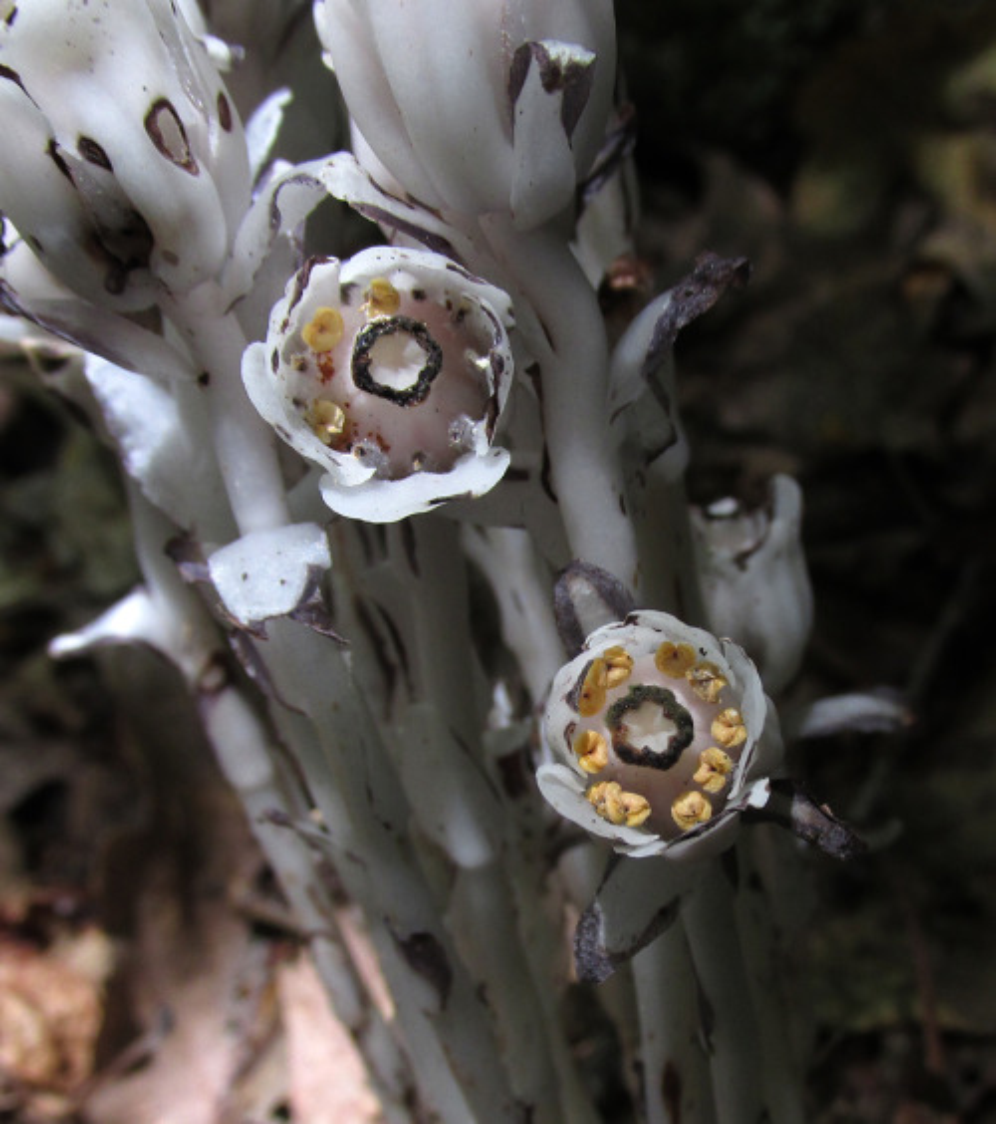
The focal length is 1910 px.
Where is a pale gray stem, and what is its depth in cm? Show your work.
Location: (265, 802)
Edge pixels: (128, 491), (403, 1119)
Size in pixels = √((403 − 128)² + (1119 − 491)²) = 686 px
Actual size ≈ 4.3 cm
Distance = focal length × actual size ÷ size in pixels = 1910 × 4.3 ÷ 686 = 12.0 cm
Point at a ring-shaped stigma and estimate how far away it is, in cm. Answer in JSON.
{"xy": [668, 714], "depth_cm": 9.1}
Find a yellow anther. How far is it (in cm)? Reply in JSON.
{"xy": [618, 804], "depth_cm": 8.9}
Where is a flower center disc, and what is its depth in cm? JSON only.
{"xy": [395, 359], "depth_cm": 9.1}
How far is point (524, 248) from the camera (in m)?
0.093
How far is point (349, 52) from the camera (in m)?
0.091
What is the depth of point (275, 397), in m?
0.088
